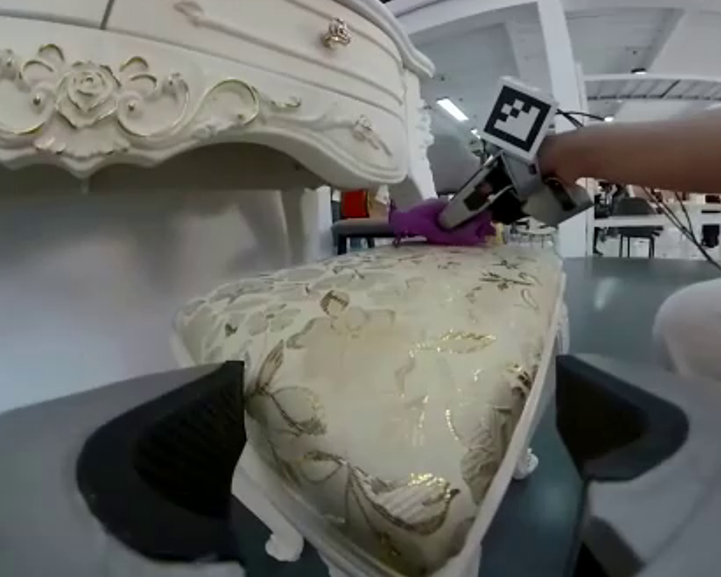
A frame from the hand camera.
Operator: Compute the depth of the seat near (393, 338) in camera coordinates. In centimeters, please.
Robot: I'd say 12.6 cm.
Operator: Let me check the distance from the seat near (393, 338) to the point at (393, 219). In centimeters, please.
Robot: It comes to 25.4 cm.
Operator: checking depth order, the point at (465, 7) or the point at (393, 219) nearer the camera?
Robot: The point at (393, 219), it seems.
